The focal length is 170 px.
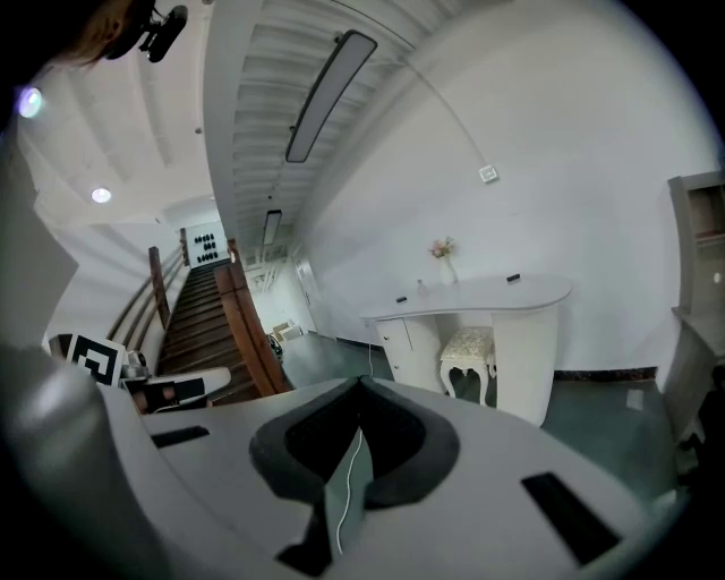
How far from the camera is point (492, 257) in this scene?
87.0 centimetres

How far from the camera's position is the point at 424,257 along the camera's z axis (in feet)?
4.128

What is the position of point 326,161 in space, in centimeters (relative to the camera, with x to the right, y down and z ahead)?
(-43.1, -163.5, 180.7)

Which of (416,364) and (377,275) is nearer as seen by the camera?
(416,364)

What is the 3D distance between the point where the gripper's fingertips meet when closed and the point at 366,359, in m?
2.111

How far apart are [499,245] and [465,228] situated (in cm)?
23.4

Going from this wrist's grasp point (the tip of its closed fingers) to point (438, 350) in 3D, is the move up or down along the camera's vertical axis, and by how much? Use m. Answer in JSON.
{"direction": "down", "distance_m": 0.323}

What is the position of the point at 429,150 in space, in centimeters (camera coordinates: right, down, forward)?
(46.4, -96.4, 91.5)

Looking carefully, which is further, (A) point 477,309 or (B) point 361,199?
(B) point 361,199

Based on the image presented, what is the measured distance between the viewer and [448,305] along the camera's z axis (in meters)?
0.700

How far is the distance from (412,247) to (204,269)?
4.617 m

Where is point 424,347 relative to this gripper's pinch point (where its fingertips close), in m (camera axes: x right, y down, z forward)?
(0.383, 0.276, 0.857)

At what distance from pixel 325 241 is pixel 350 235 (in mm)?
642

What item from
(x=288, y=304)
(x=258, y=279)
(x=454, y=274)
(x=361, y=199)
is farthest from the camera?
(x=288, y=304)

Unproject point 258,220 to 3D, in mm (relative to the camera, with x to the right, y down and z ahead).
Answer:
(-1768, -1243, 2566)

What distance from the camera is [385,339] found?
104.2 centimetres

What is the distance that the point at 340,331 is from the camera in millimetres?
2947

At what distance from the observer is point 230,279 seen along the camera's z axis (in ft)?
2.530

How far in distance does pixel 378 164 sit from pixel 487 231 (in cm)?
104.8

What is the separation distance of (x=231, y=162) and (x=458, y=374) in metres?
2.606

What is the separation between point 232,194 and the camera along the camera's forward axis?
144.8cm

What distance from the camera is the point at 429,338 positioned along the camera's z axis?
0.978 meters

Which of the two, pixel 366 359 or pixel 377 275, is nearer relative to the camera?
pixel 377 275

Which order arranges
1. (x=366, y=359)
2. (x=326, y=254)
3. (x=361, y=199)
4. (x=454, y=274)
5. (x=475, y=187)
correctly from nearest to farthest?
1. (x=475, y=187)
2. (x=454, y=274)
3. (x=361, y=199)
4. (x=366, y=359)
5. (x=326, y=254)

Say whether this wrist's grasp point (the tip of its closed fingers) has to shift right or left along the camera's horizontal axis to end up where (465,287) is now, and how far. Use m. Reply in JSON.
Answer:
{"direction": "right", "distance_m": 0.595}

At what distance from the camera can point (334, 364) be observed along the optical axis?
2.224 m

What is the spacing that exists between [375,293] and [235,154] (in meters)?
2.074
